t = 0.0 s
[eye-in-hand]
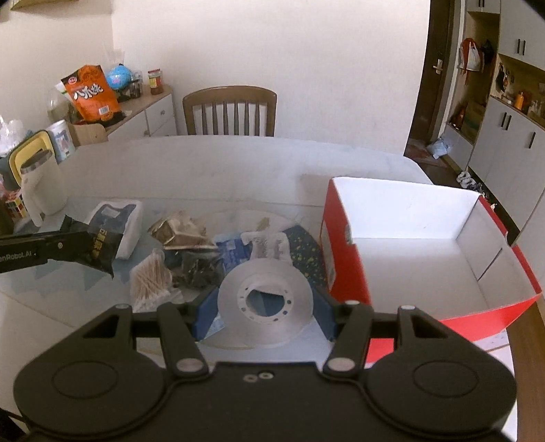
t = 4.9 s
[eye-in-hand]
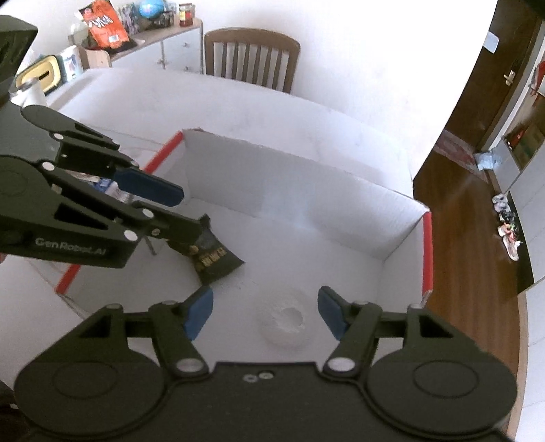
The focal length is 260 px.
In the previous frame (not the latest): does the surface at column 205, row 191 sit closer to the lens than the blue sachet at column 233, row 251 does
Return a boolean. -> False
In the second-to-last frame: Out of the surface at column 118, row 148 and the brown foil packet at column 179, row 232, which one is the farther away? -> The surface at column 118, row 148
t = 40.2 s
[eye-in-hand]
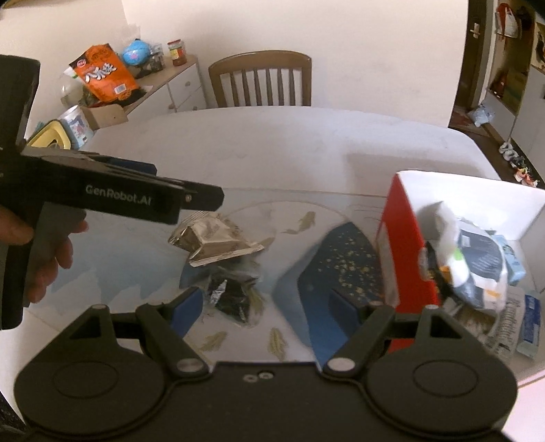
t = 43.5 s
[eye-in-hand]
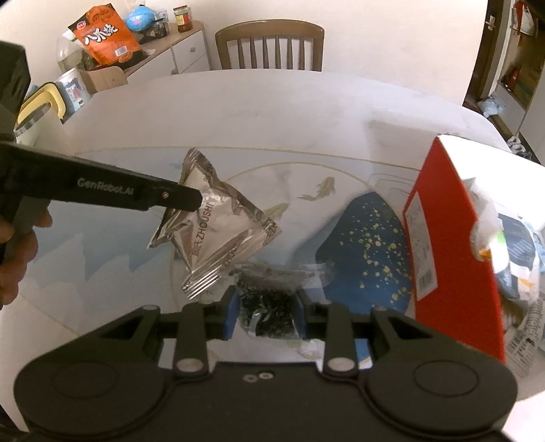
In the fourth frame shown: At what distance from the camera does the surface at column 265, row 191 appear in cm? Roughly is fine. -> 27 centimeters
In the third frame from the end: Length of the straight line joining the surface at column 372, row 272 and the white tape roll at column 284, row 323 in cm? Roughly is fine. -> 12 centimeters
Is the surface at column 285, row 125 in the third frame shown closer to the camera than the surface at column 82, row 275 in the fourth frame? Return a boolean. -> False
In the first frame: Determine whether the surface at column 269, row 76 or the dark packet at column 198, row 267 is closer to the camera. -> The dark packet at column 198, row 267
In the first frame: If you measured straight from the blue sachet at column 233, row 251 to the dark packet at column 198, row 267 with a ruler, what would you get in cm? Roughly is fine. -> 5 centimeters
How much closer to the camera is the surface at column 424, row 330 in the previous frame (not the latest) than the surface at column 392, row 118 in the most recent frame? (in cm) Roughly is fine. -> 29 centimeters
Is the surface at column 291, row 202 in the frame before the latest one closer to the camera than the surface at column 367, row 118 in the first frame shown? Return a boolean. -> True
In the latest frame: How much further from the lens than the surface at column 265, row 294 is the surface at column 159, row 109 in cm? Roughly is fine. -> 26 centimeters
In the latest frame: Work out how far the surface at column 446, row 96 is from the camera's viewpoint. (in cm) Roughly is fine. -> 91 centimeters
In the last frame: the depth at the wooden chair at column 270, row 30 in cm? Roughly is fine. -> 83 centimeters
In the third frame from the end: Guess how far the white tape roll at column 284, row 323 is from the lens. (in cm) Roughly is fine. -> 23 centimeters
